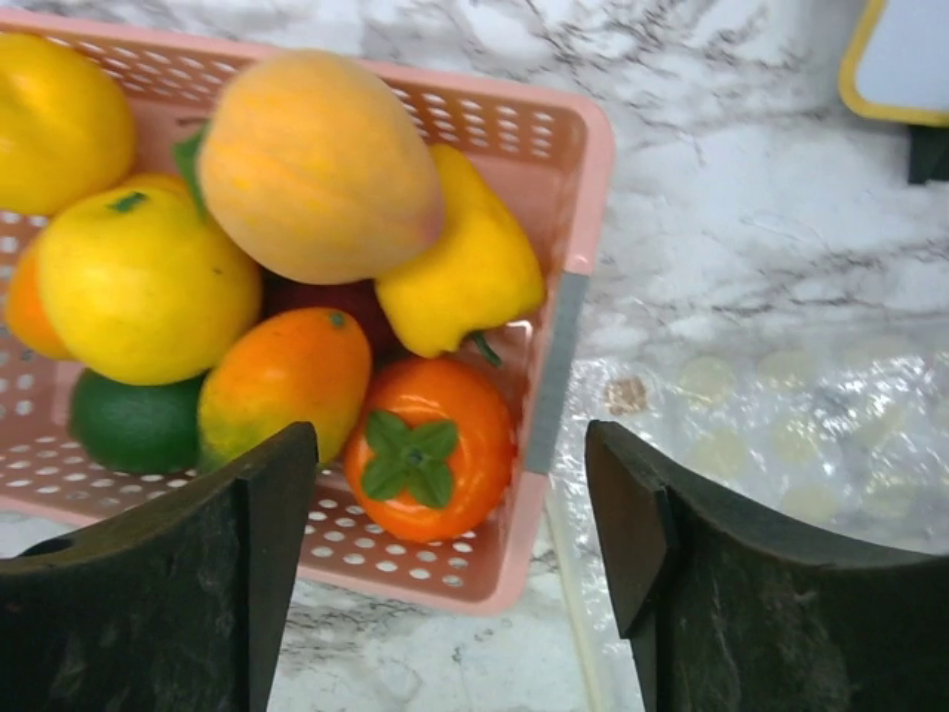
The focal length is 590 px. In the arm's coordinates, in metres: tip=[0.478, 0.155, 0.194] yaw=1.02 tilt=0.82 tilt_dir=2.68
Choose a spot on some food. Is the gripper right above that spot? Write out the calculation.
Food: at (430, 451)
Going straight down, the gripper lands at: (483, 380)
Error right in the image: about -0.022 m
Error up in the image: about -0.030 m
Image right, in the arm's axes = (cos(yaw), sin(yaw)) = (cos(1.02), sin(1.02)) = (0.523, 0.852)
Image up, in the arm's axes = (-sin(yaw), cos(yaw)) = (-0.852, 0.523)
Move = error right * image right + error up * image up = -0.022 * (0.523, 0.852) + (-0.030) * (-0.852, 0.523) = (0.014, -0.034) m
Goal = tip + move = (0.478, 0.155) + (0.014, -0.034) = (0.492, 0.121) m
Length of the move = sqrt(0.014^2 + (-0.034)^2) = 0.037 m
Lined up (within 0.02 m)? 0.037 >= 0.02, so no
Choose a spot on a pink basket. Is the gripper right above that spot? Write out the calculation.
Pink basket: at (539, 144)
Going straight down, the gripper lands at: (483, 380)
Error right in the image: about 0.026 m
Error up in the image: about 0.108 m
Image right, in the arm's axes = (cos(yaw), sin(yaw)) = (cos(1.02), sin(1.02)) = (0.523, 0.852)
Image up, in the arm's axes = (-sin(yaw), cos(yaw)) = (-0.852, 0.523)
Move = error right * image right + error up * image up = 0.026 * (0.523, 0.852) + 0.108 * (-0.852, 0.523) = (-0.078, 0.079) m
Goal = tip + move = (0.478, 0.155) + (-0.078, 0.079) = (0.400, 0.234) m
Length of the move = sqrt((-0.078)^2 + 0.079^2) = 0.111 m
Lined up (within 0.02 m)? 0.111 >= 0.02, so no
